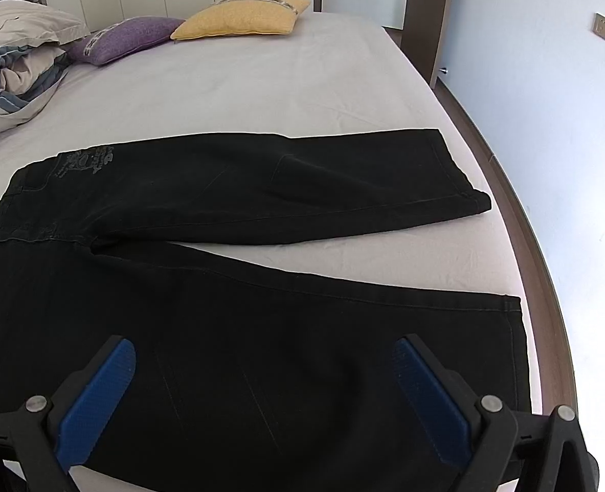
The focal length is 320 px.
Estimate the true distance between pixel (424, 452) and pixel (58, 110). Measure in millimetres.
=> around 958 millimeters
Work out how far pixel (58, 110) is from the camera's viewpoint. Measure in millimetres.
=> around 571 millimeters
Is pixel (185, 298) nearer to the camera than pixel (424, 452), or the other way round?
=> pixel (424, 452)
